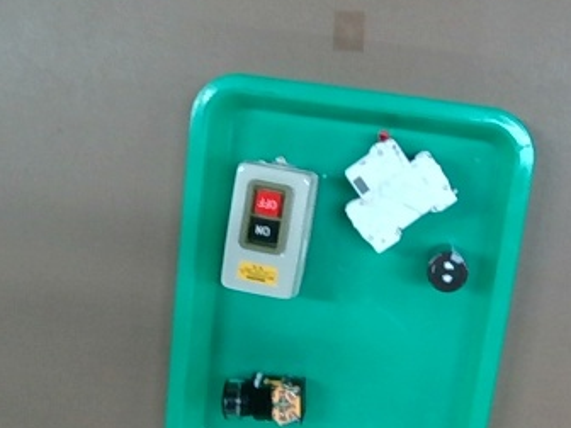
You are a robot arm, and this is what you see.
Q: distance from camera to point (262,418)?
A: ~53.7 cm
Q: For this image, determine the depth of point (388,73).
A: ~52.1 cm
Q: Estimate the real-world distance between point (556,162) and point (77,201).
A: ~39.6 cm
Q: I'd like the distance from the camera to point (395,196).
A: ~50.2 cm
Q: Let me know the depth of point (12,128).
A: ~59.0 cm
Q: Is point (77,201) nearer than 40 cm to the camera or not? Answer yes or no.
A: No
